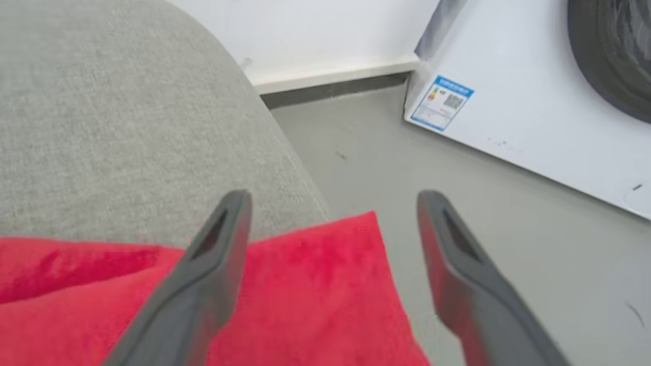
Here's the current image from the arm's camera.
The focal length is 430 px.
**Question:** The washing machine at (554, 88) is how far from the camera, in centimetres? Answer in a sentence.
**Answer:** The camera sees the washing machine at (554, 88) at a depth of 70.4 cm.

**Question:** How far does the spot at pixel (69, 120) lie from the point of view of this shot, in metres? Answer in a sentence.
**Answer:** The distance from the camera to the spot at pixel (69, 120) is 0.204 m.

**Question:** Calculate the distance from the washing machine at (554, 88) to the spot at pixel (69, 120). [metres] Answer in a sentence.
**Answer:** Taking depth into account, the washing machine at (554, 88) and the spot at pixel (69, 120) are 0.725 m apart.

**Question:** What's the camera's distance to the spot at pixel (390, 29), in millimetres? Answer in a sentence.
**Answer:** The depth of the spot at pixel (390, 29) is 725 mm.

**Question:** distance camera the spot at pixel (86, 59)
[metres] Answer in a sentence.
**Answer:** The spot at pixel (86, 59) lies at roughly 0.237 m from the camera.

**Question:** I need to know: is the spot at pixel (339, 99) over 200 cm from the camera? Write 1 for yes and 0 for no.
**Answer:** 0

